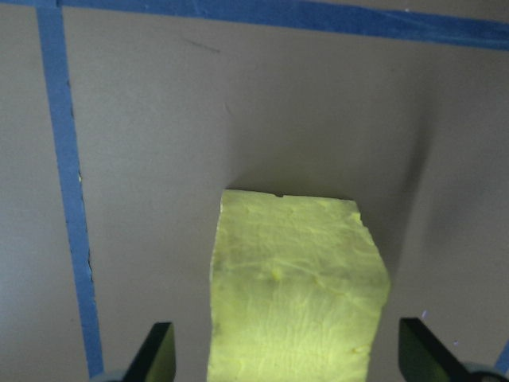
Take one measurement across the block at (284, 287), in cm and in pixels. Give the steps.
True size ~ 5.9 cm
Edge pixels: (210, 285), (388, 291)
Size in the image = sqrt((388 - 210)**2 + (291 - 285)**2) = 178 px
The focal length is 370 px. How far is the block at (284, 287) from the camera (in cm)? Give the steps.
Depth = focal length * true size / size in the image = 370 * 5.9 / 178 = 12.3 cm
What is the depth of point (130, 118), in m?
0.158
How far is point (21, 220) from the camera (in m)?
0.182
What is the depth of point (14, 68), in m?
0.150
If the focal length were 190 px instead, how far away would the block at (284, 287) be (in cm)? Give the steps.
Depth = focal length * true size / size in the image = 190 * 5.9 / 178 = 6.3 cm
